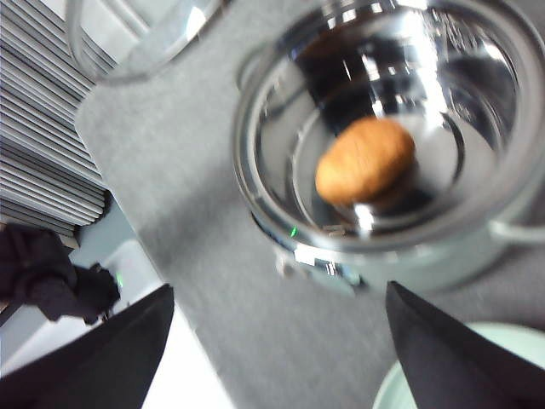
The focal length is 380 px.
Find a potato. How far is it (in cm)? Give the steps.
Pixel: (370, 155)
Opposite edges: (326, 201), (399, 124)
Span in pixels = sqrt((399 - 326)^2 + (201 - 124)^2) = 106 px
True span: about 8.8 cm
Depth = focal length * true span / span in pixels = 380 * 8.8 / 106 = 31.5 cm
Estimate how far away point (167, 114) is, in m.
0.59
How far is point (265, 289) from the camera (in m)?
0.42
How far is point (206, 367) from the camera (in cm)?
41.7
